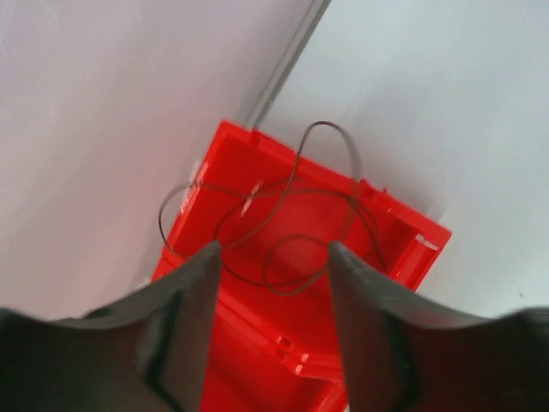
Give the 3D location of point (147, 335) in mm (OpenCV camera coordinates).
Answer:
(-29, 28, 75)

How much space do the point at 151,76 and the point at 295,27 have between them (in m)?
0.178

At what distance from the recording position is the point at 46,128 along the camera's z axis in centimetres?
22.1

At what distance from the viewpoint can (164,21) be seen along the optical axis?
0.793 feet

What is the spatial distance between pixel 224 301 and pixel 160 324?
0.542 feet

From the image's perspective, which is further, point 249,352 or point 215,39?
point 249,352

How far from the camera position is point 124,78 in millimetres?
244

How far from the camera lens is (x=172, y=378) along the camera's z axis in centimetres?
9.2

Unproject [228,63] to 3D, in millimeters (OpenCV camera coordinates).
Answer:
(-46, -137, 314)

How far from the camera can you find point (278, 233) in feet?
1.027

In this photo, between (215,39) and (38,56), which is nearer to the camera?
(38,56)

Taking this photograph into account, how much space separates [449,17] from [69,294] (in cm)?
41.7

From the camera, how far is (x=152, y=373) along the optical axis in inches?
3.05

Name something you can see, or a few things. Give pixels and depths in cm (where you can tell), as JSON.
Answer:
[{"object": "dark cable", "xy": [324, 124]}, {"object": "red bin", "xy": [257, 142], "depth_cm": 23.8}]

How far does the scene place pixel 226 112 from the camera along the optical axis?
35.1cm

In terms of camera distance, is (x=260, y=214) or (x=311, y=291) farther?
(x=260, y=214)

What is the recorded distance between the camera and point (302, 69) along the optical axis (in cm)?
31.3

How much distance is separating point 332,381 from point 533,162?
0.691 feet
